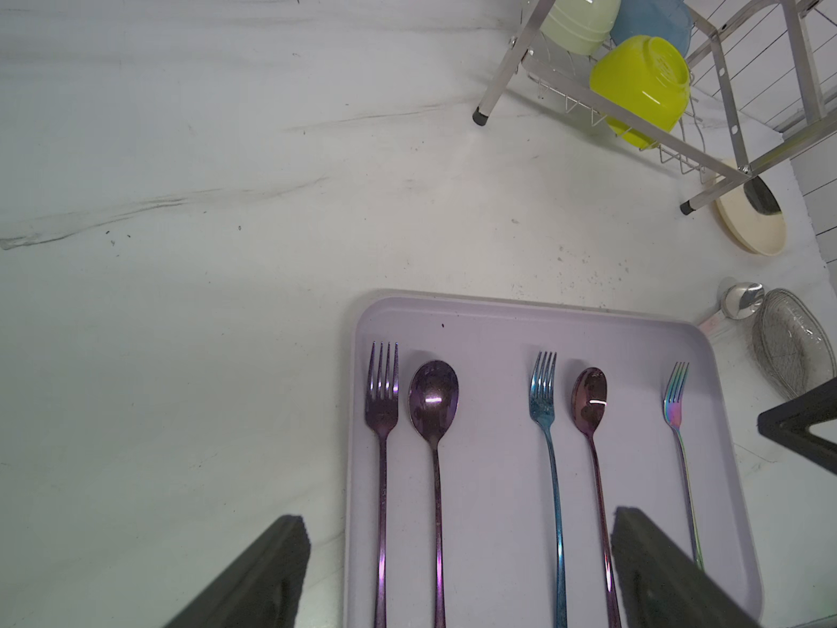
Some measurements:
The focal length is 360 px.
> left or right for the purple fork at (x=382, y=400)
left
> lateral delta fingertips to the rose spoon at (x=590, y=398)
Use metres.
0.135 right
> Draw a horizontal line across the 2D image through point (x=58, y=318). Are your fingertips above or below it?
below
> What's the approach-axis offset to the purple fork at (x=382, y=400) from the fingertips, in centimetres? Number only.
14.3
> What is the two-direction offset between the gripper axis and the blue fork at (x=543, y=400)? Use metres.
0.094 right, 0.110 down
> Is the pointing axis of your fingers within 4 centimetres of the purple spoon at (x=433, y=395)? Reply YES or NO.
NO
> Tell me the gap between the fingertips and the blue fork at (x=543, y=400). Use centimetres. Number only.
23.5
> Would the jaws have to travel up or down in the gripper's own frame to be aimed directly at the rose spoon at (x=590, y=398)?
down
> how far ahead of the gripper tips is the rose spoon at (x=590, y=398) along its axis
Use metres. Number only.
0.186
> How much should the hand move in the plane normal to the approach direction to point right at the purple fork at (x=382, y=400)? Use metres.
0.037 left, 0.077 down
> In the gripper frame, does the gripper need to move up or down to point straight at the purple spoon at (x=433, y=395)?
down
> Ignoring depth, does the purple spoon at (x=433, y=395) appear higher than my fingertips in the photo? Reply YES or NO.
YES
